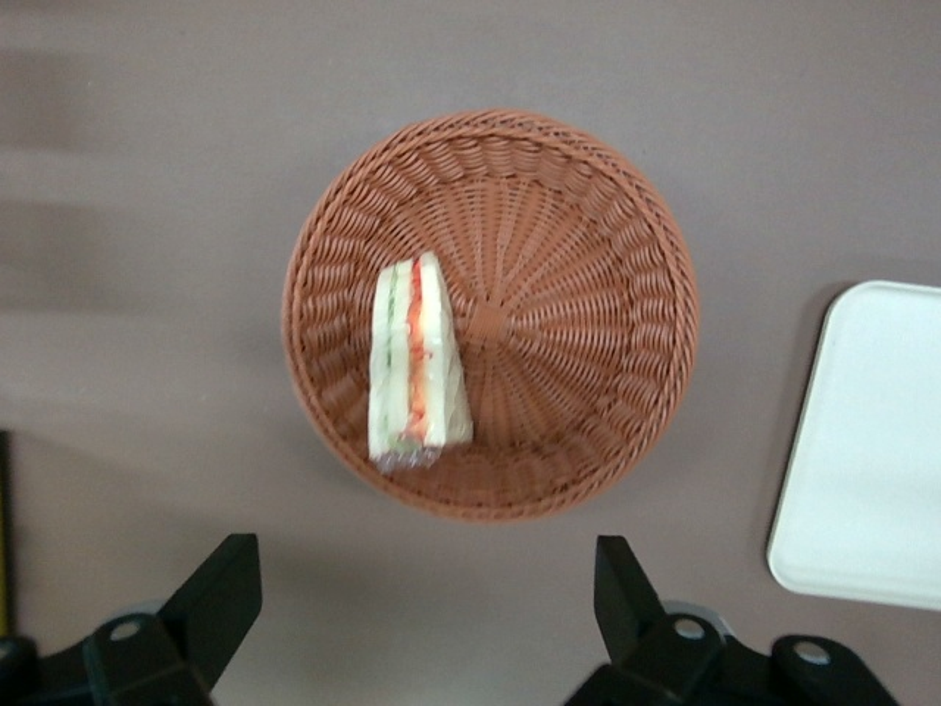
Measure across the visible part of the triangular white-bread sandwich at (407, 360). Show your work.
Actual size ≈ 6.0 cm
Edges: (370, 367), (457, 351)
Size in the image = √((457 − 370)² + (367 − 351)²) = 88 px
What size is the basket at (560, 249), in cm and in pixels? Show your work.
Actual size ≈ 28.8 cm
Edges: (284, 341), (694, 290)
Size in the image = √((694 − 284)² + (341 − 290)²) = 413 px
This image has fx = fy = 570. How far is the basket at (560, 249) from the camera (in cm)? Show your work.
Distance from the camera = focal length × actual size / size in the image = 570 × 28.8 / 413 = 39.7 cm
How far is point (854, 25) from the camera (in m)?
0.400
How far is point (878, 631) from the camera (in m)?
0.497
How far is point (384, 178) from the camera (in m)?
0.391
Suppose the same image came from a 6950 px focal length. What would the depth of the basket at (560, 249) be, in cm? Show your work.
Distance from the camera = focal length × actual size / size in the image = 6950 × 28.8 / 413 = 484.6 cm
